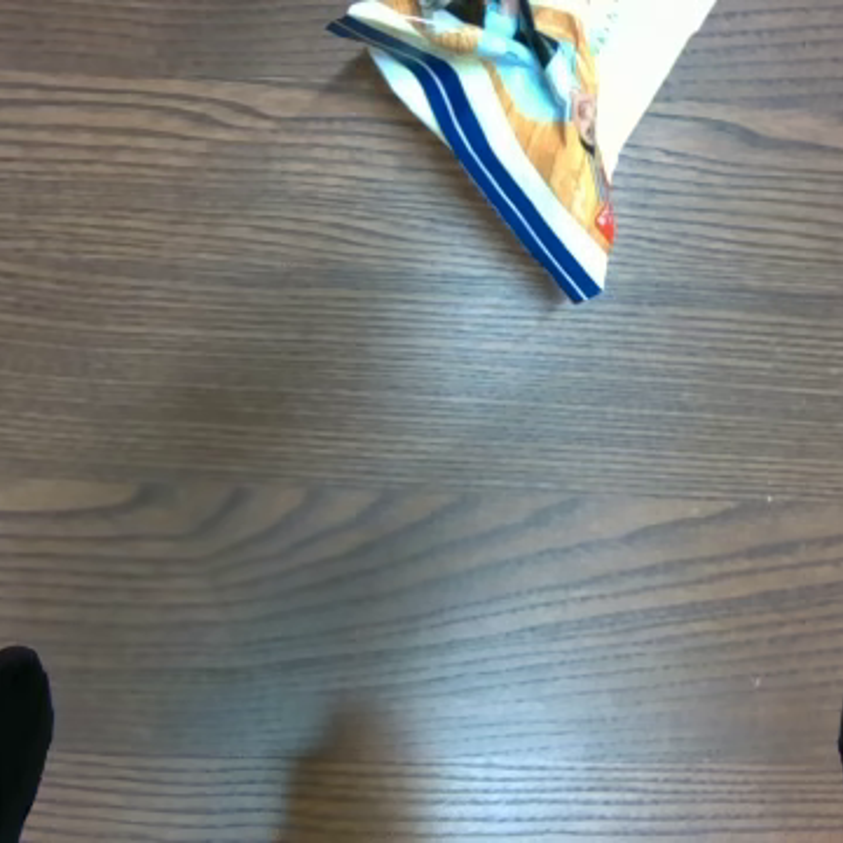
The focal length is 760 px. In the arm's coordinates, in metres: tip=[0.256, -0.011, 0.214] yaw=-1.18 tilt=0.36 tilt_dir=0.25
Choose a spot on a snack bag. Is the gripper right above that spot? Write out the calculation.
Snack bag: pixel (495, 66)
Spot straight below the gripper: (402, 451)
Gap right in the image ≈ 0.028 m
Gap up in the image ≈ 0.132 m
Image right, in the arm's axes = (cos(yaw), sin(yaw)) = (cos(-1.18), sin(-1.18)) = (0.381, -0.925)
Image up, in the arm's axes = (-sin(yaw), cos(yaw)) = (0.925, 0.381)
Move = gap right · image right + gap up · image up = 0.028 · (0.381, -0.925) + 0.132 · (0.925, 0.381) = (0.133, 0.024) m
Goal = tip + move = (0.256, -0.011) + (0.133, 0.024) = (0.389, 0.013) m
Length of the move = √(0.133² + 0.024²) = 0.135 m
Lined up (within 0.02 m)? 0.135 ≥ 0.02, so no
